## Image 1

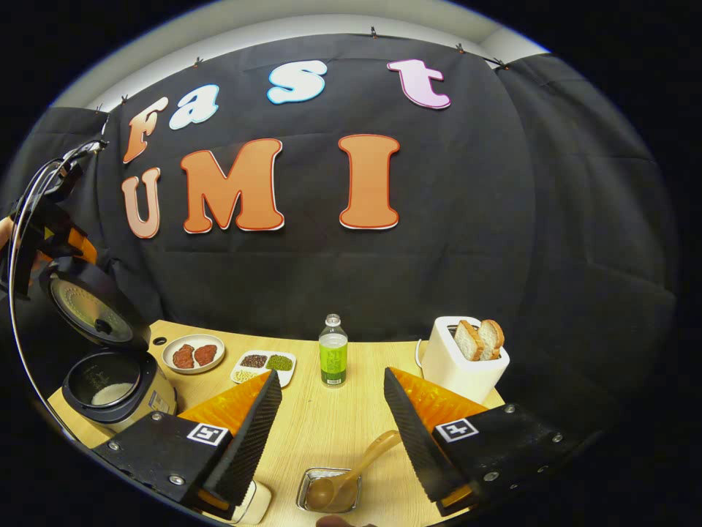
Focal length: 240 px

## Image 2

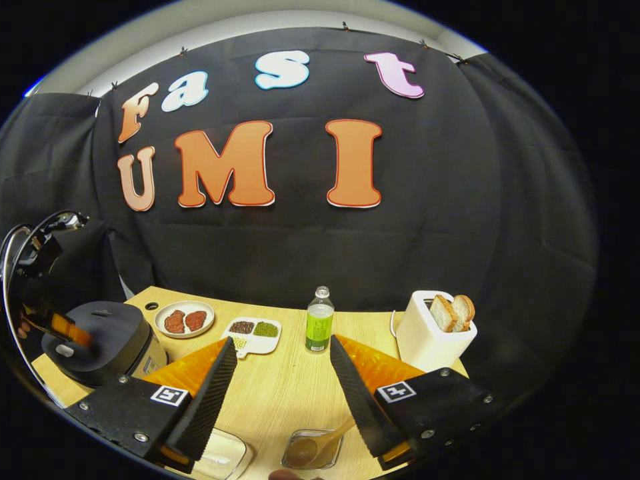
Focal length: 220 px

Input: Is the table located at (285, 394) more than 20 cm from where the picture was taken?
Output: Yes.
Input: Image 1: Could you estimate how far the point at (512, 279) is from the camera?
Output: The point at (512, 279) is at a depth of 66.6 cm.
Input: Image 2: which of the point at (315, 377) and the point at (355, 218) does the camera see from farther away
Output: Between the point at (355, 218) and the point at (315, 377), the one that lies farther from the camera is the point at (355, 218).
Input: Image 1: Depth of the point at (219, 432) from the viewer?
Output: Along the camera's viewing axis, the point at (219, 432) is 5.7 cm out.
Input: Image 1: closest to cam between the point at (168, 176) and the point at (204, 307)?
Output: In the depth comparison of the point at (168, 176) and the point at (204, 307), the closer one is the point at (168, 176).
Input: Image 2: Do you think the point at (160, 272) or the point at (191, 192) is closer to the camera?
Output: Of the point at (160, 272) and the point at (191, 192), the shallower in depth is the point at (191, 192).
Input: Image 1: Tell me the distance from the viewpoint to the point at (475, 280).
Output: The point at (475, 280) sits 67.0 cm from the camera.
